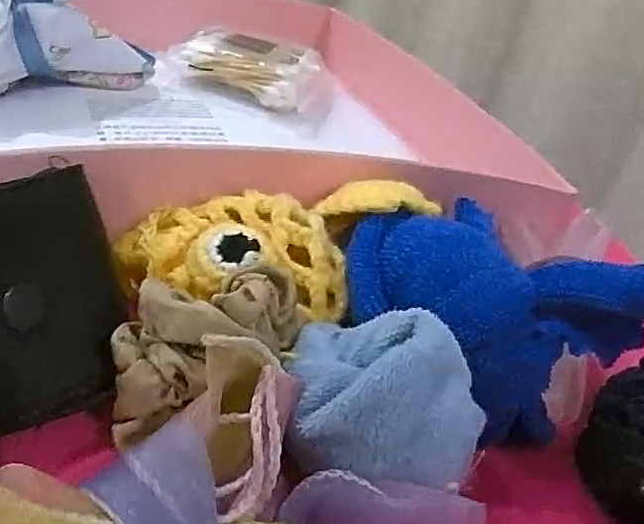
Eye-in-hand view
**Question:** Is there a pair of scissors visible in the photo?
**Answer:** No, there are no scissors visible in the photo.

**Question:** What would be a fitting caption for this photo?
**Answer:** Colorful soft items in a pink box

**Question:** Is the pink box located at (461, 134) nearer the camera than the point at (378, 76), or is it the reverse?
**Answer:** The pink box located at (461, 134)

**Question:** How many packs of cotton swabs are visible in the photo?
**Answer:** One pack

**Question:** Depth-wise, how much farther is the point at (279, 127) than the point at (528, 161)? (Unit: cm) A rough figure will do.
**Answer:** 6 cm

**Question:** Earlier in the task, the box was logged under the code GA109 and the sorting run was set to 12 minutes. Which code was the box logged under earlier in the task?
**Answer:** The box was logged under the code GA109.

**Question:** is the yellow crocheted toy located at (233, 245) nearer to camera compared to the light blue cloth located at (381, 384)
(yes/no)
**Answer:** No

